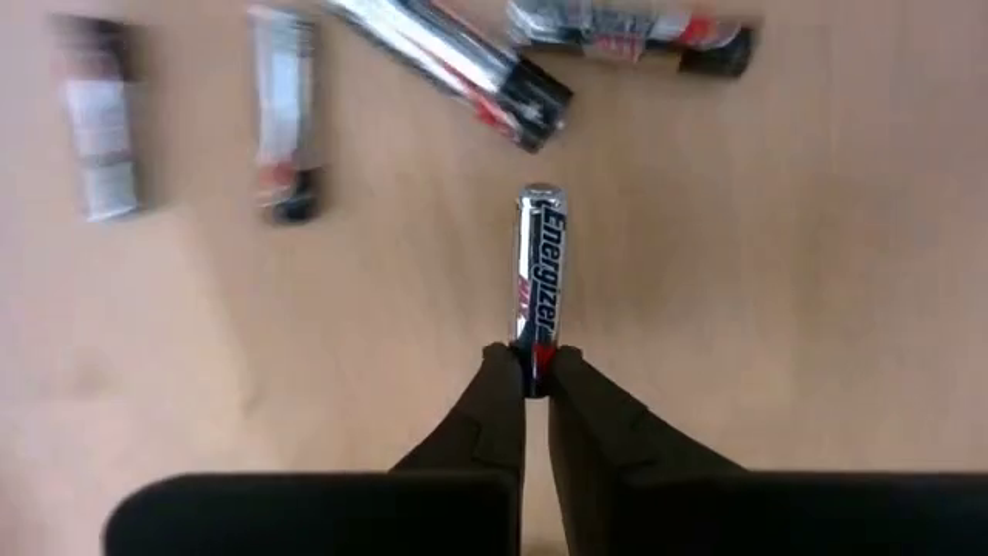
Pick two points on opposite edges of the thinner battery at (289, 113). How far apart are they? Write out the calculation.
Actual span: about 1.2 cm
Edge pixels: (260, 115), (314, 113)
Apparent span = sqrt((314 - 260)^2 + (115 - 113)^2) = 54 px
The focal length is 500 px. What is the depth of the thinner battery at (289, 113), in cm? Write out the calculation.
Depth = focal length * actual span / apparent span = 500 * 1.2 / 54 = 11.1 cm
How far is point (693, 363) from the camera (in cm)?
11.9
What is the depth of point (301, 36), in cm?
10.3
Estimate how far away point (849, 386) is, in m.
0.115
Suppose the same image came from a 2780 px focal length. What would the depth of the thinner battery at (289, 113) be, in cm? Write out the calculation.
Depth = focal length * actual span / apparent span = 2780 * 1.2 / 54 = 61.8 cm
